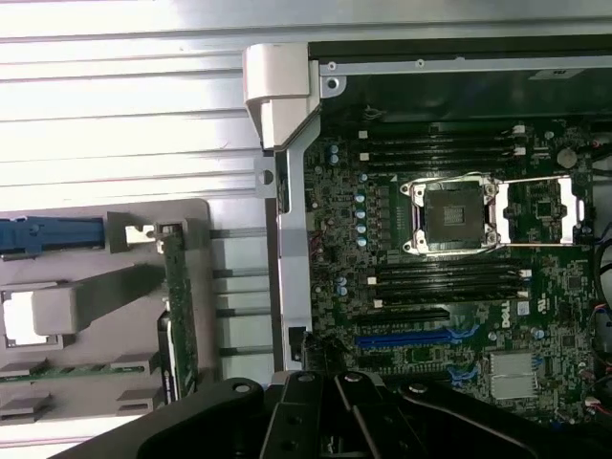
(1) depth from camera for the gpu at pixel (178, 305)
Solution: 311 millimetres.
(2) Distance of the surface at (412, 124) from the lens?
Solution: 356 millimetres.
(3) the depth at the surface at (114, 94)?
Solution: 369 millimetres.
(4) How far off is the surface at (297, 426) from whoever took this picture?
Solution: 82 millimetres.
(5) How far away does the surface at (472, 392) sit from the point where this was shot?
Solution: 370 millimetres.
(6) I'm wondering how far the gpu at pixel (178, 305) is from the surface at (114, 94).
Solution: 223 millimetres.
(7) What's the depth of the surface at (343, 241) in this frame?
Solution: 362 millimetres.
